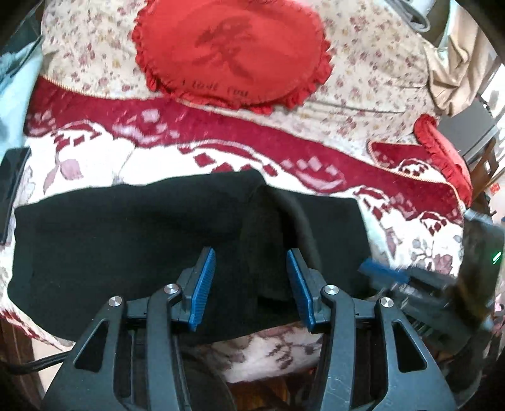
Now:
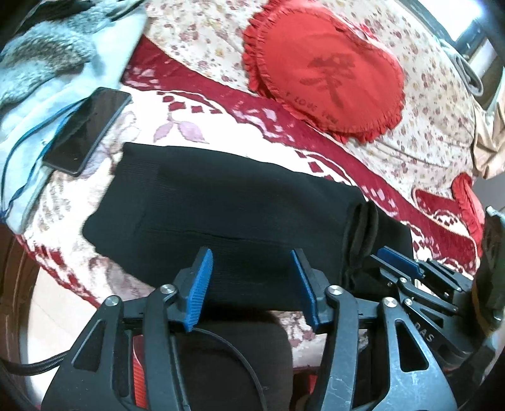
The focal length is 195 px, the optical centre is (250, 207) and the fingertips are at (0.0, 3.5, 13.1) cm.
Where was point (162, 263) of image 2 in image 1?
[60, 319]
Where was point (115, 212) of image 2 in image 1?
[19, 276]
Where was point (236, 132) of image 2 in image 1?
[109, 152]
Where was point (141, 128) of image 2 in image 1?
[36, 181]
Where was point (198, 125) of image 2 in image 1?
[77, 159]
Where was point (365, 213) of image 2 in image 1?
[261, 203]
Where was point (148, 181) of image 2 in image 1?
[31, 240]
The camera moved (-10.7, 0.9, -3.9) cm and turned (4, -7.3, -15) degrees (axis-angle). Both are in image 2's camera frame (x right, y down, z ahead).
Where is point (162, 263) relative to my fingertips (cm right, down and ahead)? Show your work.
Match in image 1: (60, 319)
Lens distortion: too large to triangulate
Estimated depth: about 13.1 cm
Right of the camera: about -6.6 cm
Down from the camera: about 4.2 cm
Offset = (right, down, depth) - fingertips = (-6.6, 4.2, 13.1) - (0.0, 3.5, 13.1) = (-6.6, 0.7, 0.0) cm
Between the fingers? no
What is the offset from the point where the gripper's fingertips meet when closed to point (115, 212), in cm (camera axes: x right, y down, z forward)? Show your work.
Match in image 1: (19, 276)
Lens distortion: too large to triangulate
Estimated depth: about 13.5 cm
Right of the camera: about -11.2 cm
Down from the camera: about 0.4 cm
Offset = (right, down, depth) - fingertips = (-11.2, 0.4, 13.5) - (0.0, 3.5, 13.1) = (-11.2, -3.1, 0.4) cm
Between the fingers? no
